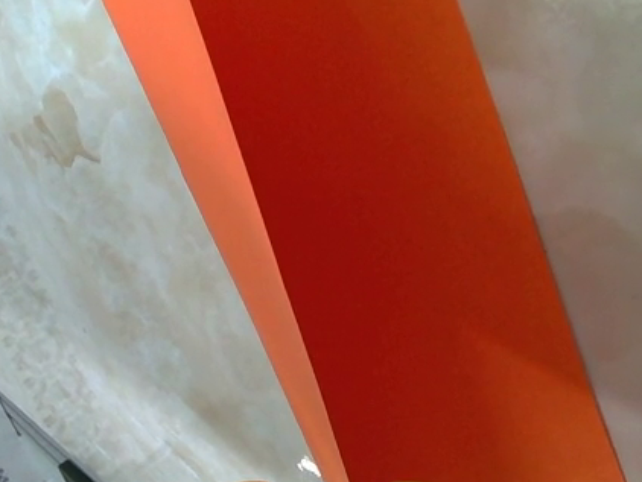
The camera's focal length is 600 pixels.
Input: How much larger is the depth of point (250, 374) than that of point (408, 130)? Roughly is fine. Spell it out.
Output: Four inches
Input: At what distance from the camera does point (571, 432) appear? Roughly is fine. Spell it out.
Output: Four inches
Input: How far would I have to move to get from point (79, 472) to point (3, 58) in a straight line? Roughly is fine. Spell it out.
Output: Fifteen inches
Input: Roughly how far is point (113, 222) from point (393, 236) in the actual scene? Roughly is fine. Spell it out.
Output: Six inches
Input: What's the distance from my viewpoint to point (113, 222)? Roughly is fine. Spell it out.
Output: Eight inches
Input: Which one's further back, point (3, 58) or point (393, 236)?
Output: Point (3, 58)
